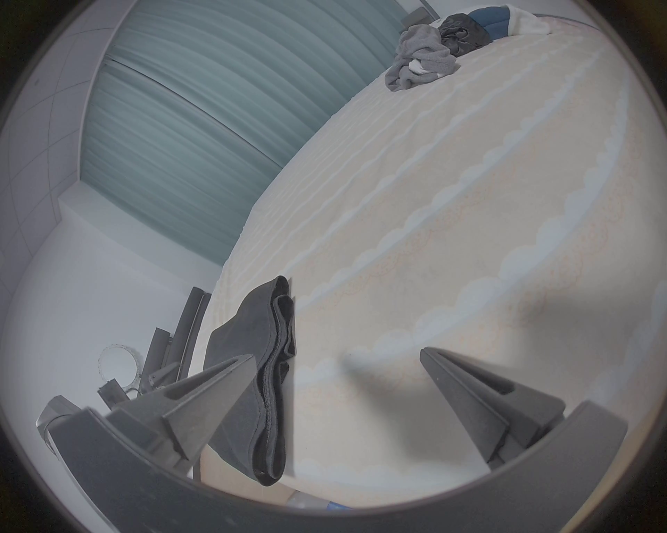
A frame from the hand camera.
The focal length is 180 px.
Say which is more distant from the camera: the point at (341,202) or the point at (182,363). the point at (182,363)
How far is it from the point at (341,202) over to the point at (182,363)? roughly 220 centimetres
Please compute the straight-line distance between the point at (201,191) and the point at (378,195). roughly 202 centimetres
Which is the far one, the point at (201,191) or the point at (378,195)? the point at (201,191)
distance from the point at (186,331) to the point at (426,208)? roughly 234 centimetres
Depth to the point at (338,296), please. roughly 15 centimetres
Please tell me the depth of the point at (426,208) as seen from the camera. roughly 13 centimetres
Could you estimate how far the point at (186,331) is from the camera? roughly 157 centimetres
